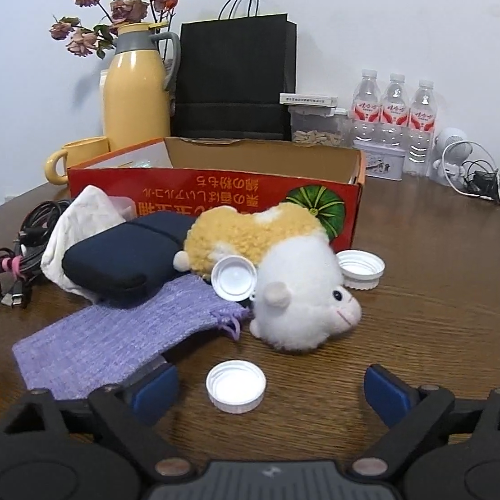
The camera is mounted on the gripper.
How wide should I open the fingers to get around the white jar lid at pixel <236, 384> in centimetres?
Answer:
3.0
ok so the black paper bag and the purple knitted cloth, which one is further away from the camera in this shot
Answer:
black paper bag
Can you tell how far the white jar lid at pixel <236, 384> is from the camera in centimetres?
Answer:
16.3
